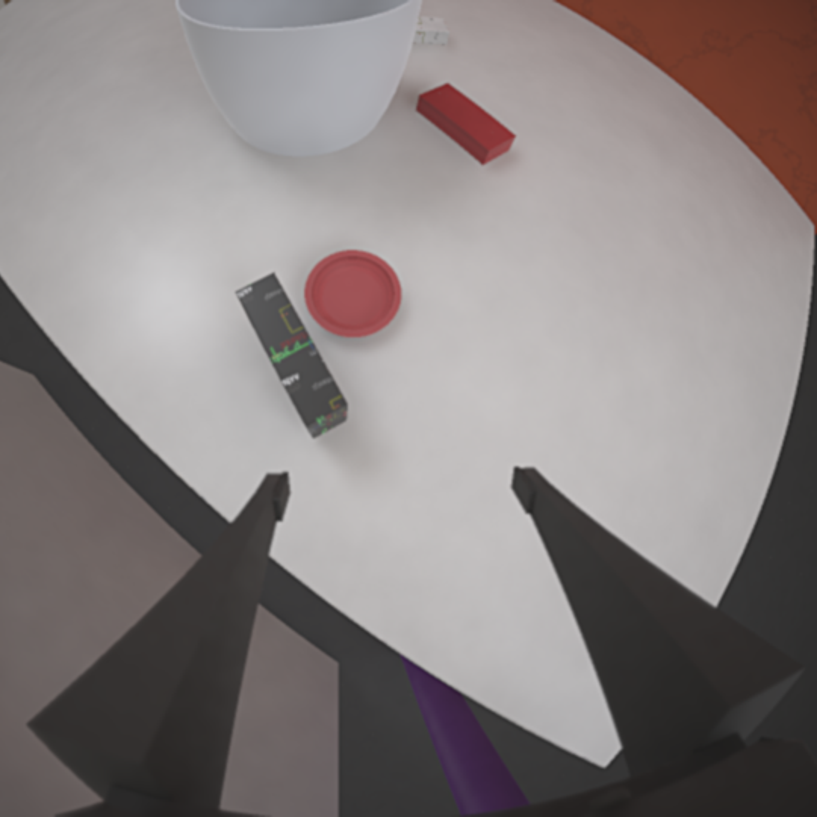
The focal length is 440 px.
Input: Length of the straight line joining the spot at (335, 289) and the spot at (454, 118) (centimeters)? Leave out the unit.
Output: 18
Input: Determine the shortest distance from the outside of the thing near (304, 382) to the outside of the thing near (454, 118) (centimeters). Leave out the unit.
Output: 20
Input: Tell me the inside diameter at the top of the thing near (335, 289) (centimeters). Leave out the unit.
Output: 5
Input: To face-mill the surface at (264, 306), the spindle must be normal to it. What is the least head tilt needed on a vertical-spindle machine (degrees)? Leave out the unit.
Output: 0
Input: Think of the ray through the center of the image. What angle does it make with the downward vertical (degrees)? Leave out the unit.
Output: 13
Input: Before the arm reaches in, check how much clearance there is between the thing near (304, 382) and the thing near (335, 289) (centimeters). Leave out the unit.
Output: 1
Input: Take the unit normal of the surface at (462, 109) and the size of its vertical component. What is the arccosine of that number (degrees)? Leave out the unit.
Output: 0
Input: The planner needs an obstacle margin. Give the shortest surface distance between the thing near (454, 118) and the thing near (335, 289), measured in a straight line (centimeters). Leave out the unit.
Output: 13
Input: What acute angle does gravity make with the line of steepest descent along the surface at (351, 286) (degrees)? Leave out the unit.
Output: 90
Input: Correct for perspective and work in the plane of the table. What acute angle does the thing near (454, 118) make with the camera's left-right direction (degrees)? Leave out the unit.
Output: 49
